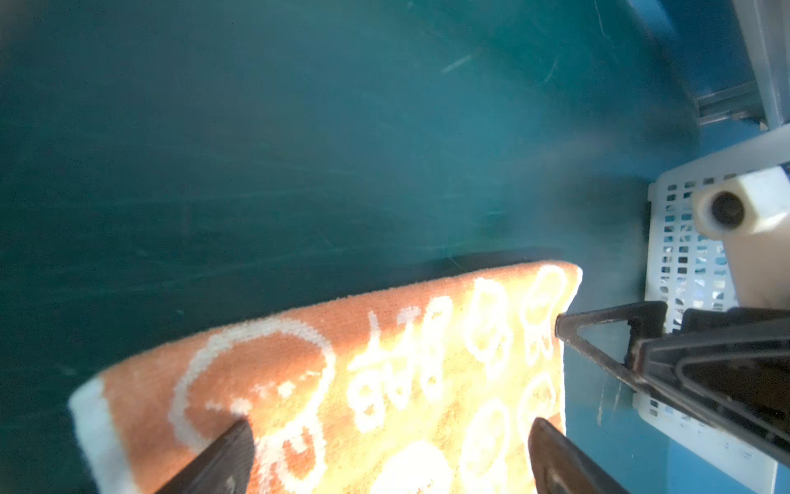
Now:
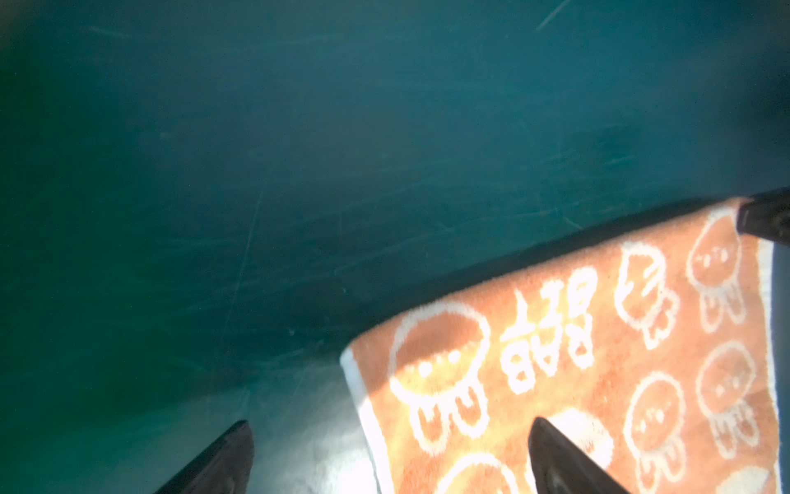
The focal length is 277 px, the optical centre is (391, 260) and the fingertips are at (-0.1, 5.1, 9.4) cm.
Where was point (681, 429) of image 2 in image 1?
[505, 452]
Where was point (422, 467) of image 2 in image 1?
out of view
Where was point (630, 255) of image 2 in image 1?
[481, 290]
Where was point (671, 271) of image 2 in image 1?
[510, 309]
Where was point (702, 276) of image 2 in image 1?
[529, 317]
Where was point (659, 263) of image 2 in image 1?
[502, 301]
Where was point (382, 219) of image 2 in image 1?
[248, 221]
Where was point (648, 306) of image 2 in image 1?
[489, 339]
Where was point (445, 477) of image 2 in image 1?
out of view
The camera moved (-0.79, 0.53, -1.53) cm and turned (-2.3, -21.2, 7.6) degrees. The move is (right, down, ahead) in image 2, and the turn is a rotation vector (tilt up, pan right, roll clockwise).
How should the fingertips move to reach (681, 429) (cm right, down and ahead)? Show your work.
Match in image 1: (505, 452)
Lens distortion: small, but non-square pixels can throw off triangulation
Depth by eye ~ 15.9 cm
Right of the camera ~ 16.8 cm
Down from the camera ~ 9.0 cm
Offset = (right, down, depth) - fingertips = (16.8, 9.0, 15.9) - (-0.1, 5.1, 9.4) = (16.9, 3.9, 6.5) cm
Between the fingers? no
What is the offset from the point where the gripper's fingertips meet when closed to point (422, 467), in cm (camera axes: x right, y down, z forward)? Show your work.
Match in image 1: out of view, so can't triangulate
Depth by eye ~ 12.6 cm
Right of the camera ~ 1.4 cm
Down from the camera ~ 8.8 cm
Offset = (right, down, depth) - fingertips = (1.4, 8.8, 12.6) - (-0.1, 5.1, 9.4) = (1.5, 3.7, 3.2) cm
Between the fingers? no
